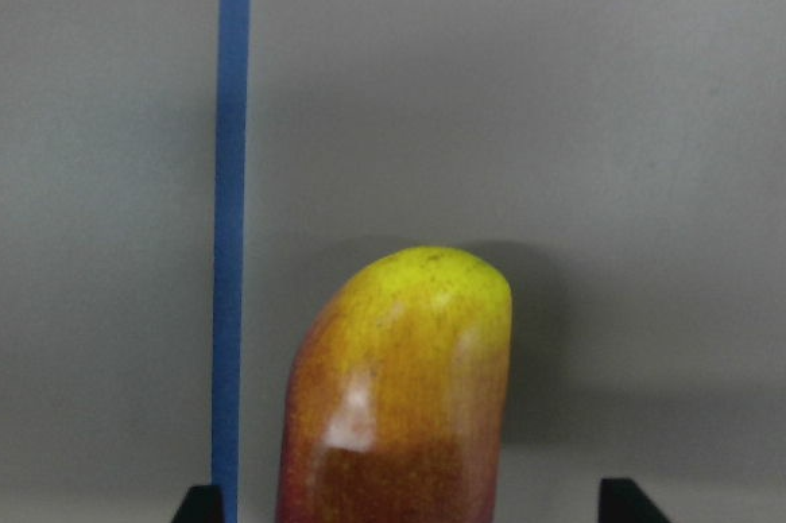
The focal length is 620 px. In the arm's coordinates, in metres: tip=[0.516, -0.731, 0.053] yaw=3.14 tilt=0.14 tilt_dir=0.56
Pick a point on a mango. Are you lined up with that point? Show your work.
Mango: pixel (395, 396)
Spot straight below the gripper: (406, 495)
Error right in the picture ≈ -0.002 m
Error up in the picture ≈ 0.028 m
Picture right, in the arm's axes = (cos(yaw), sin(yaw)) = (cos(3.14), sin(3.14)) = (-1.000, 0.002)
Picture up, in the arm's axes = (-sin(yaw), cos(yaw)) = (-0.002, -1.000)
Move = error right * picture right + error up * picture up = -0.002 * (-1.000, 0.002) + 0.028 * (-0.002, -1.000) = (0.002, -0.028) m
Target = tip + move = (0.516, -0.731) + (0.002, -0.028) = (0.518, -0.759) m
Distance to move = sqrt(0.002^2 + (-0.028)^2) = 0.028 m
Lined up (within 0.02 m)? 0.028 >= 0.02, so no
